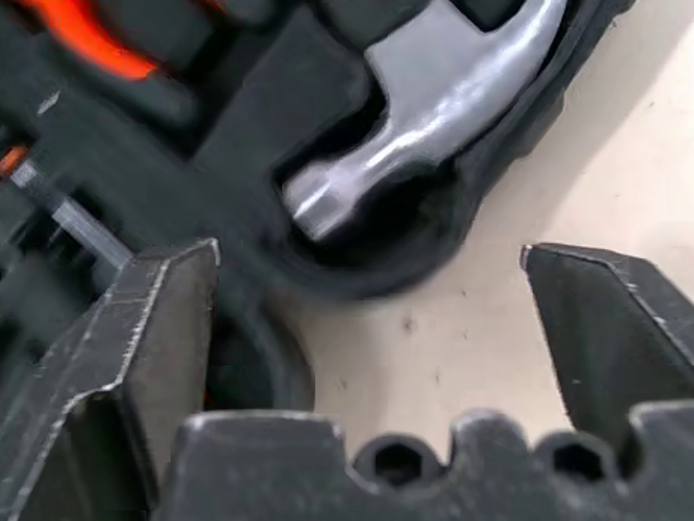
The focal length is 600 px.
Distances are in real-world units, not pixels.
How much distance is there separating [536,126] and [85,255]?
0.407ft

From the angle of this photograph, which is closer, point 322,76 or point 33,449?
point 33,449

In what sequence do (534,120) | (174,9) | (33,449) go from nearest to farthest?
1. (33,449)
2. (534,120)
3. (174,9)

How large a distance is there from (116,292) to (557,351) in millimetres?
70

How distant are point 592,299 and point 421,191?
0.064m

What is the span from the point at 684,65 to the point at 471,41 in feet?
0.179

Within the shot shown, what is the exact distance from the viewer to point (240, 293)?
0.480 ft

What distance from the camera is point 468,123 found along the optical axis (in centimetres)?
13.4

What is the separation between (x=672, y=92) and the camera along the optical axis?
0.145 meters

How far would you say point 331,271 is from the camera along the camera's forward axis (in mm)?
143

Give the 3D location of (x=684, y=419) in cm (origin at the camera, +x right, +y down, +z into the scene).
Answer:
(3.2, 1.5, 5.7)

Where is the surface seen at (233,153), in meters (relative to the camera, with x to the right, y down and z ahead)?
(-0.029, -0.028, 0.154)

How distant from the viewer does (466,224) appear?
0.449ft

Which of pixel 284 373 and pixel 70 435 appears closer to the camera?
pixel 70 435

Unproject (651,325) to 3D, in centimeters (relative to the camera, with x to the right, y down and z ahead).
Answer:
(3.6, 0.8, 7.1)

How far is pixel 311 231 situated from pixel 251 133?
31mm

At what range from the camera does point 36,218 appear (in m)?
0.170

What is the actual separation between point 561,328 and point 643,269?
0.021 m

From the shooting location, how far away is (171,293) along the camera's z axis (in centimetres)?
7.8

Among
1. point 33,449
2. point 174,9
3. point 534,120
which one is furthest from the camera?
point 174,9

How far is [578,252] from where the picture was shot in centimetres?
9.3

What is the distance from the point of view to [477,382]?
150 millimetres
